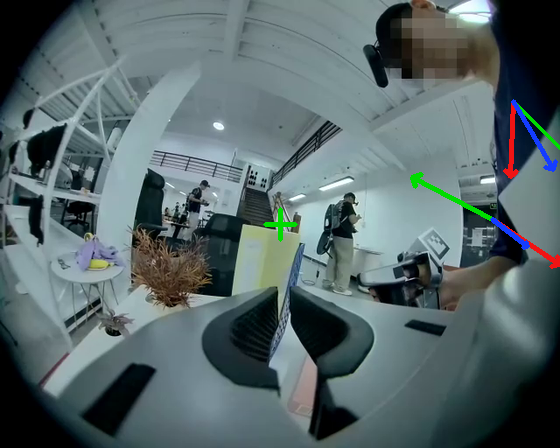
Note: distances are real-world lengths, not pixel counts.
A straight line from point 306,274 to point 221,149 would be 22.1 feet long.
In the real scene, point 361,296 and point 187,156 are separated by 25.3 feet, point to point.
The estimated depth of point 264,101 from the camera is 12.6 feet.
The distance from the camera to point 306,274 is 9.0 feet.
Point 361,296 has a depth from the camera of 6.4 feet.
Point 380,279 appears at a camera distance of 0.6 feet.
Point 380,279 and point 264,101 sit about 19.3 feet from each other.
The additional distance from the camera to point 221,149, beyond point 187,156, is 3.0 feet.
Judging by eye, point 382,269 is 0.6 feet from the camera.
